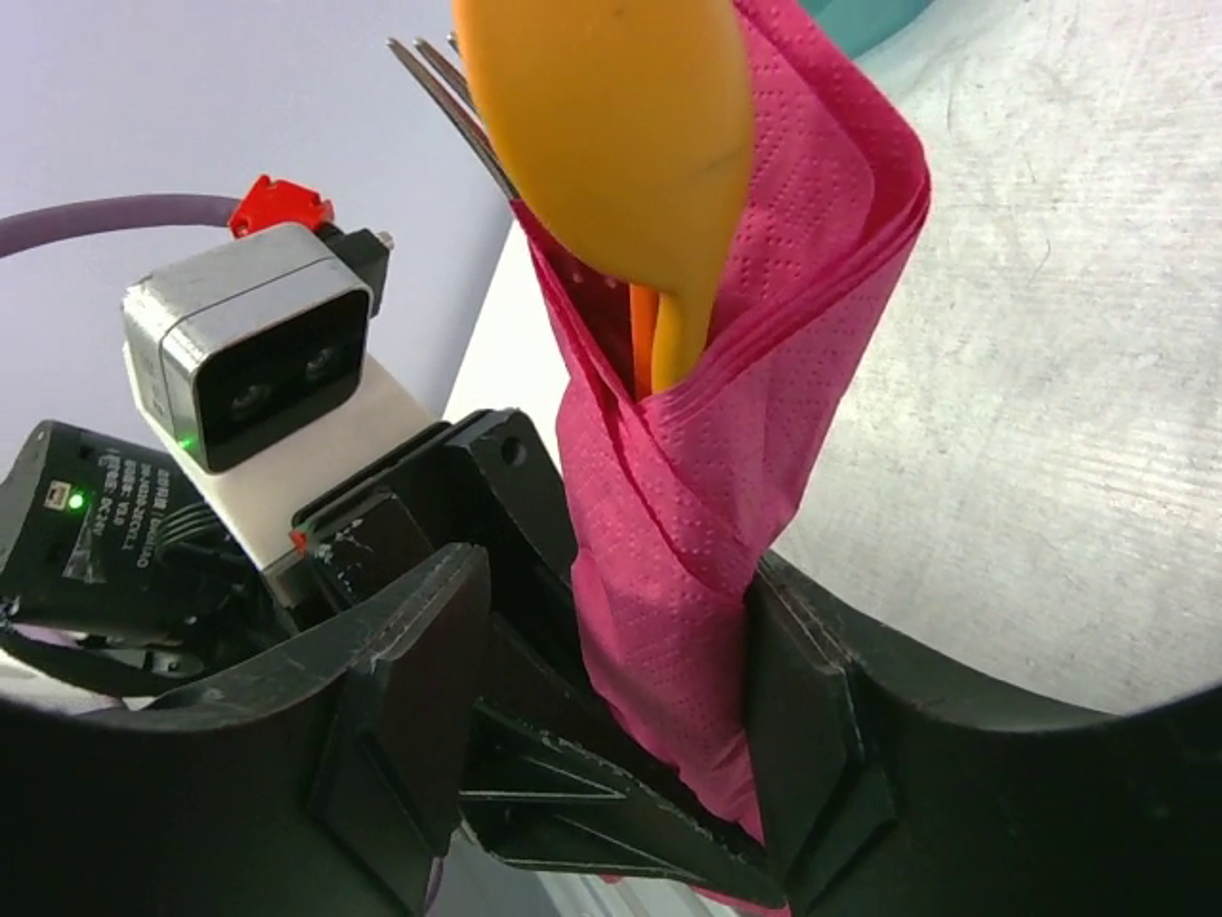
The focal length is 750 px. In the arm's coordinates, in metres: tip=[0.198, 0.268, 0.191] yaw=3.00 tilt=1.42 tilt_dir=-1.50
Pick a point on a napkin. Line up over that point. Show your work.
Napkin: pixel (684, 478)
Where the gripper would land: (1061, 654)
Offset right in the image ≈ 0.048 m (measured parallel to the ground, though from here the point appears left of the landing spot)
Offset up in the image ≈ -0.006 m (measured parallel to the ground, though from here the point appears above the landing spot)
Image right, in the arm's axes = (cos(yaw), sin(yaw)) = (cos(3.00), sin(3.00)) = (-0.990, 0.141)
Image up, in the arm's axes = (-sin(yaw), cos(yaw)) = (-0.141, -0.990)
Move = offset right × image right + offset up × image up = 0.048 × (-0.990, 0.141) + (-0.006) × (-0.141, -0.990) = (-0.047, 0.013) m
Target = tip + move = (0.198, 0.268) + (-0.047, 0.013) = (0.151, 0.281) m
Length of the move = √((-0.047)² + 0.013²) = 0.049 m
Lined up already (within 0.02 m)? 0.049 ≥ 0.02, so no
